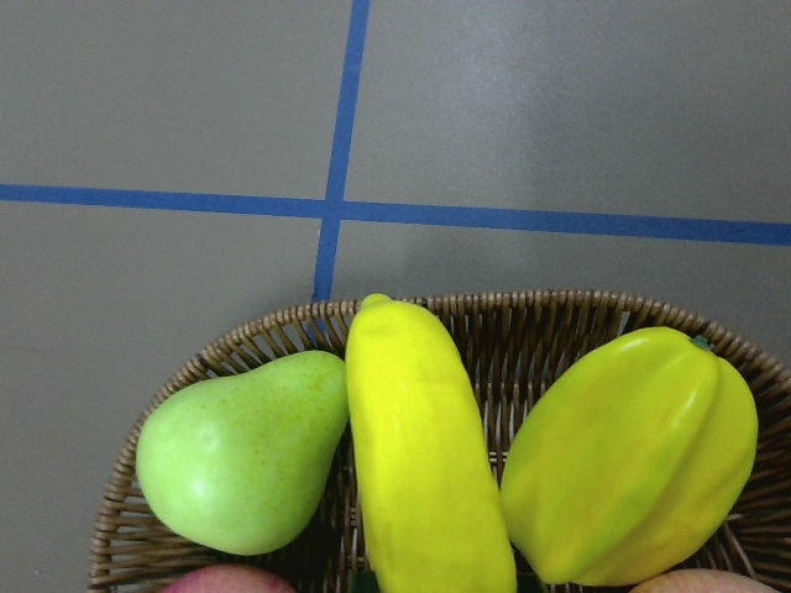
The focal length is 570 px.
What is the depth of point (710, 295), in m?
0.256
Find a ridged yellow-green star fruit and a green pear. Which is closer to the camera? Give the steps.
Ridged yellow-green star fruit: at (630, 458), depth: about 18.3 cm
Green pear: at (236, 458), depth: about 20.3 cm
Compare the depths: 18.3 < 20.3
Closer to the camera: ridged yellow-green star fruit
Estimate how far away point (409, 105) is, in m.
0.299
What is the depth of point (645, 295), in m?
0.261
